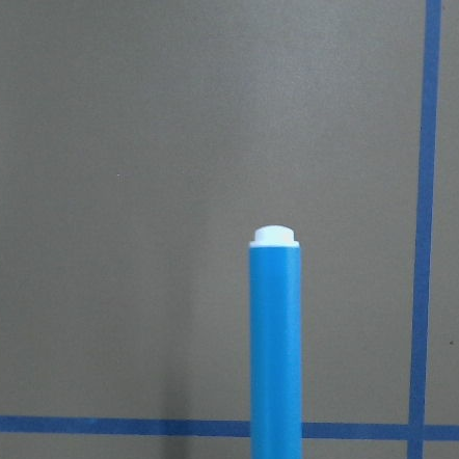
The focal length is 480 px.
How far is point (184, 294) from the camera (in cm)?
29.6
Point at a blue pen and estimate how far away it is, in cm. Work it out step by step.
Location: (273, 248)
Opposite edges: (252, 362), (301, 361)
Apparent size = sqrt((301 - 252)^2 + (362 - 361)^2) = 49 px
True size: about 1.4 cm
Distance = focal length * true size / apparent size = 480 * 1.4 / 49 = 13.7 cm
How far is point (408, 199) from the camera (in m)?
0.30
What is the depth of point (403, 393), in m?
0.30
